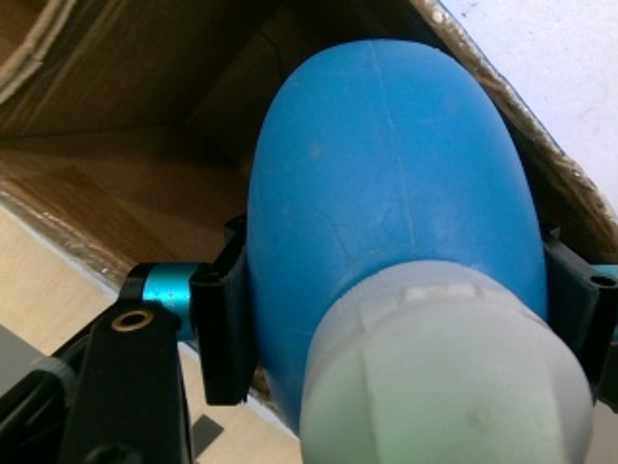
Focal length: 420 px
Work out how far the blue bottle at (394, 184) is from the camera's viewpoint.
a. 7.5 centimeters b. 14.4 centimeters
a. 7.5 centimeters
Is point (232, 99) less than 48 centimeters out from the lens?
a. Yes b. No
a. Yes
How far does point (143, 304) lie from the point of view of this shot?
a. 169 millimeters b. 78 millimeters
b. 78 millimeters
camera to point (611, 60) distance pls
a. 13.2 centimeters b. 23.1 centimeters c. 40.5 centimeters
b. 23.1 centimeters
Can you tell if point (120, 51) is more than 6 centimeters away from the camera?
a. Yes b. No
a. Yes
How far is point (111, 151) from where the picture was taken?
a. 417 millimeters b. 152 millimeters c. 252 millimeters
b. 152 millimeters
